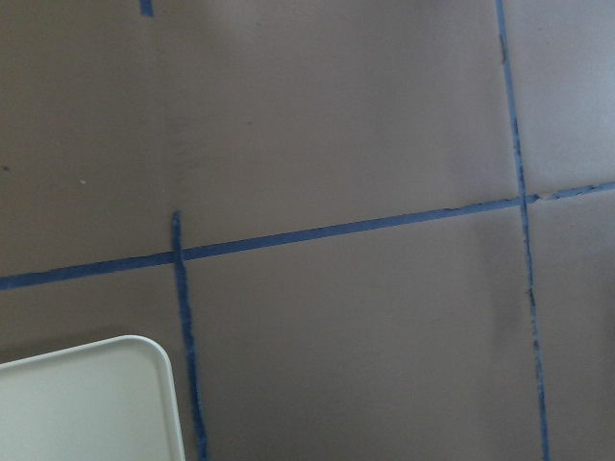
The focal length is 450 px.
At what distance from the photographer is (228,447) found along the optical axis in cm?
40.0

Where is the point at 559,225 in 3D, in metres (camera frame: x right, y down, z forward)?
(0.315, -0.010, 0.558)

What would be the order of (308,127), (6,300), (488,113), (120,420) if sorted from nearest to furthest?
(6,300) → (120,420) → (308,127) → (488,113)

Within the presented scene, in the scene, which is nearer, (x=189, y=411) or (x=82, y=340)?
(x=82, y=340)

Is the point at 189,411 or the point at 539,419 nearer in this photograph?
the point at 189,411

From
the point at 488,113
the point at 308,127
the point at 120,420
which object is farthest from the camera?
the point at 488,113

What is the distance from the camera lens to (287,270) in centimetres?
42.3

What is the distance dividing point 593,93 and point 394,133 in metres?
0.317

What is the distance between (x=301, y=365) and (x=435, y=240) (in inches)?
7.76

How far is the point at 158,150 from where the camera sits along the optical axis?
0.381 metres

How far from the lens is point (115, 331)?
36.6 cm

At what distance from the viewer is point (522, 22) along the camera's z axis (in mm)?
540

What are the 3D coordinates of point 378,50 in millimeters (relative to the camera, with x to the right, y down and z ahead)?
(73, -190, 464)

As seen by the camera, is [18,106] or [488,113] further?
[488,113]

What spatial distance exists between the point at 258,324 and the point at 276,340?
0.079 feet

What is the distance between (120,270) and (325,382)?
217mm

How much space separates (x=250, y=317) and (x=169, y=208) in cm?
12.1

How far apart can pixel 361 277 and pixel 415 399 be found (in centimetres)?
14.7

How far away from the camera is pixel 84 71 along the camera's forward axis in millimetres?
361

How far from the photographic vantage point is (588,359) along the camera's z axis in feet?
1.884

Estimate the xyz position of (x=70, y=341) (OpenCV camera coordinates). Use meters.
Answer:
(-0.188, 0.086, 0.354)

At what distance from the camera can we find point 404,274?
0.471m

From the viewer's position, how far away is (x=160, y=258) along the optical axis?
1.249ft
